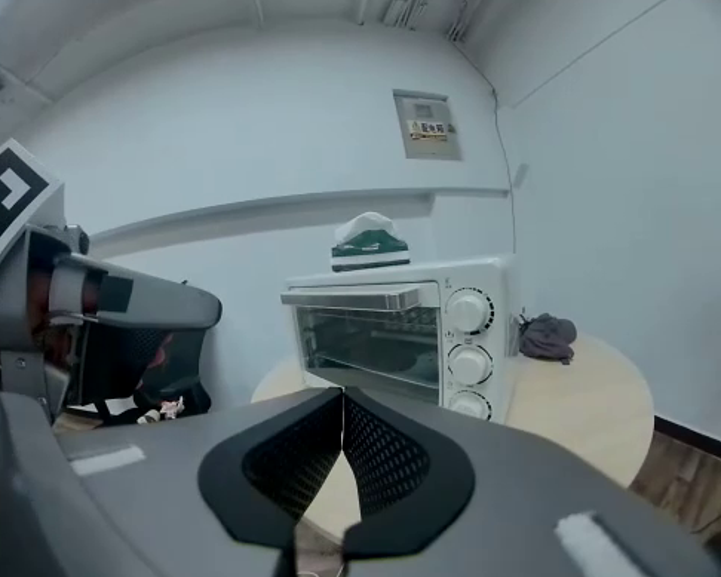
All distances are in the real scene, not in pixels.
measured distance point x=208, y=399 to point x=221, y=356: 322 mm
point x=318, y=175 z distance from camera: 1151 mm
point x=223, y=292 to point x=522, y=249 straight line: 2033 mm
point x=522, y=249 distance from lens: 1424 mm
